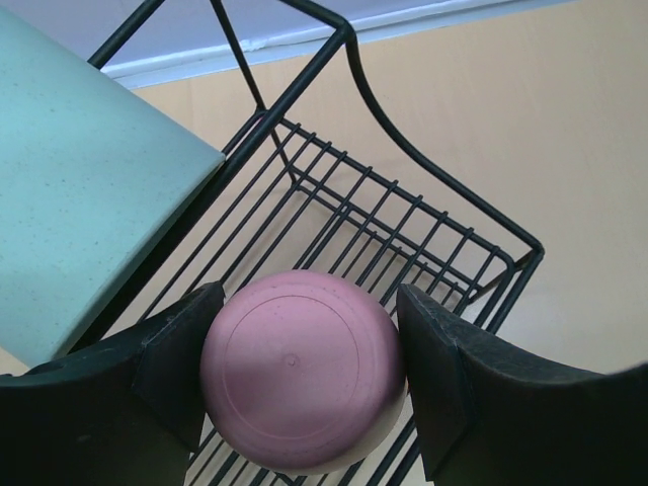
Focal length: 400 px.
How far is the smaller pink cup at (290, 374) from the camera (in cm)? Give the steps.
Real span ≈ 5.7 cm
Edge pixels: (204, 393), (400, 352)
Span in the image = sqrt((400 - 204)^2 + (393 - 352)^2) = 200 px
Distance from the camera = focal length * real span / span in the image = 400 * 5.7 / 200 = 11.4 cm
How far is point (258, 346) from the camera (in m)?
0.110
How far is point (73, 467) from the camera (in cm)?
6.2
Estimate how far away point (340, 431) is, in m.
0.104
